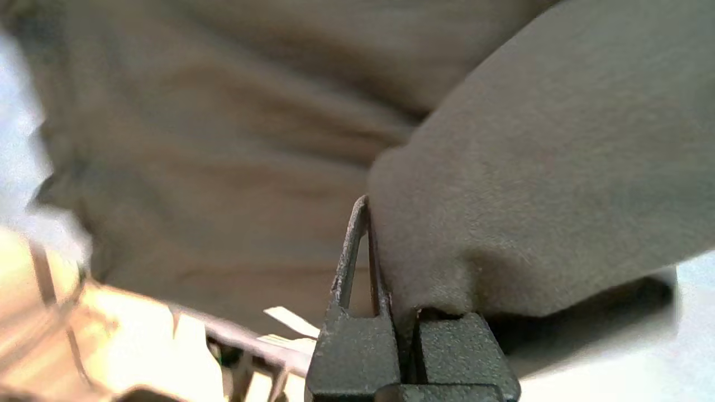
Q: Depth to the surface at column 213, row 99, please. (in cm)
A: 22.1
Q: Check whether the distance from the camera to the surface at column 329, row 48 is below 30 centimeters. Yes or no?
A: Yes
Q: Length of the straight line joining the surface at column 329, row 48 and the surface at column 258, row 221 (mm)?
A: 123
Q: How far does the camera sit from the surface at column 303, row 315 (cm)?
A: 26.6
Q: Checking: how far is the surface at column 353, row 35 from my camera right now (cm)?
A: 18.8
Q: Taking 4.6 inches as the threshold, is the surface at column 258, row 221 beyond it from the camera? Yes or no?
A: Yes
